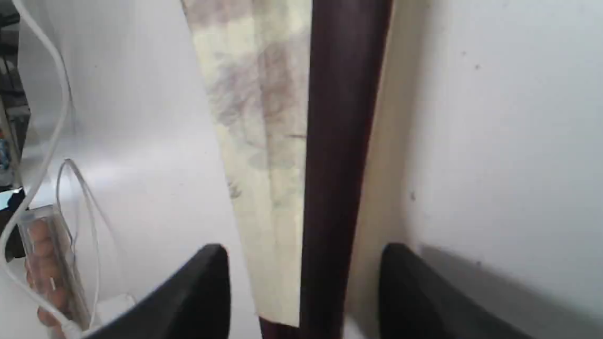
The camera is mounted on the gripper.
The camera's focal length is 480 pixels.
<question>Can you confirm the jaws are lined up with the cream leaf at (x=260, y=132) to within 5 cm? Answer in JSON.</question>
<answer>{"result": true}</answer>
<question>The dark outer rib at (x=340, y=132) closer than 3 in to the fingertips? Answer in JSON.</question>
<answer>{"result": true}</answer>
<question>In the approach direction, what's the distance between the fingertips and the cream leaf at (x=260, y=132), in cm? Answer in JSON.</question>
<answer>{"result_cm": 2.6}</answer>
